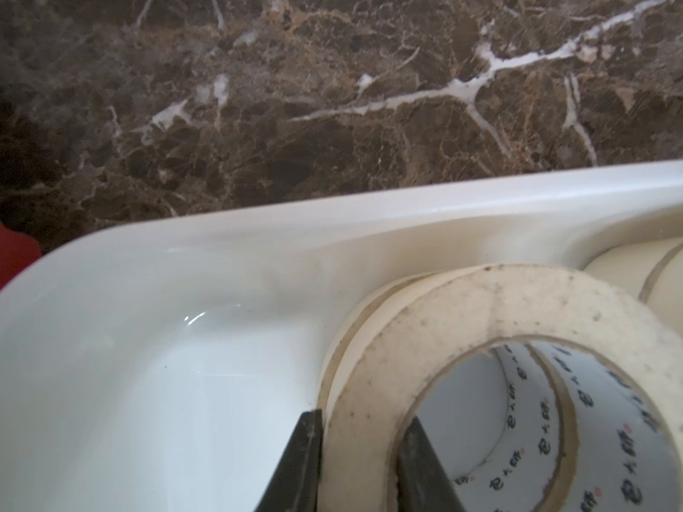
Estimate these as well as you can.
Looking at the spot at pixel (597, 432) and the spot at pixel (226, 163), the one further back is the spot at pixel (226, 163).
The z-distance from the camera to the spot at pixel (120, 170) is 16 centimetres.
The spot at pixel (427, 180) lies at roughly 16 centimetres from the camera.
Relative to the camera, the spot at pixel (487, 408) sits at a depth of 15 centimetres.
The direct distance between the spot at pixel (487, 408) and the spot at pixel (591, 163) works out to 15 centimetres.
From the look of it, the spot at pixel (453, 14) is 17 centimetres from the camera.
In this image, the depth of the spot at pixel (591, 163) is roughly 17 centimetres.
